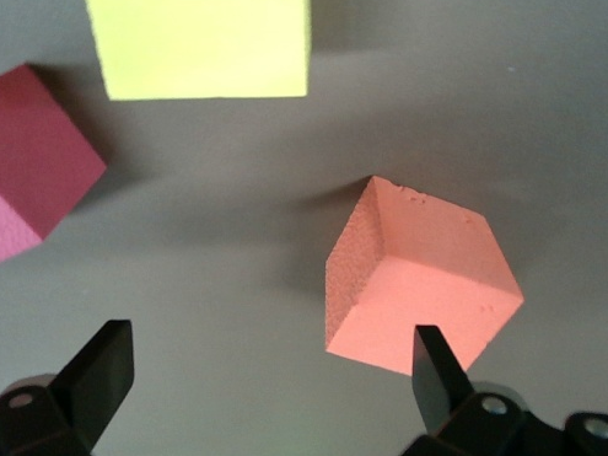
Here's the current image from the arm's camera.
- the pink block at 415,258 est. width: 8.9 cm
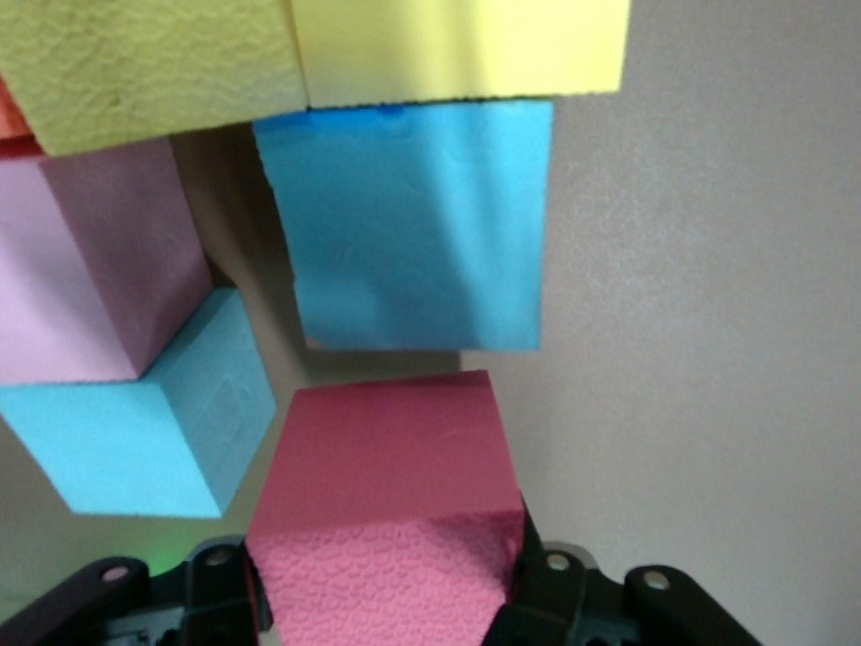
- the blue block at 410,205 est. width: 5.8 cm
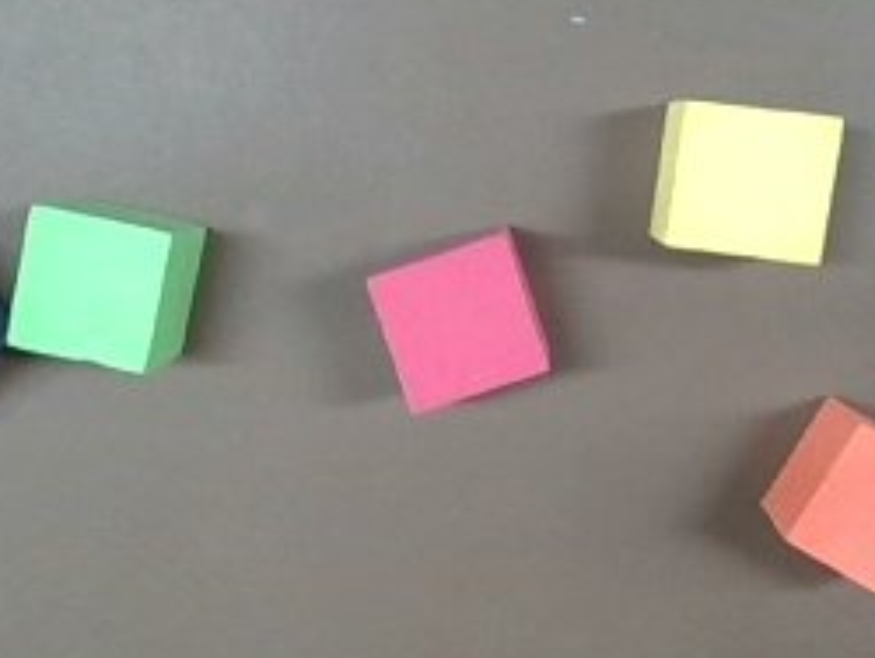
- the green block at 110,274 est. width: 7.1 cm
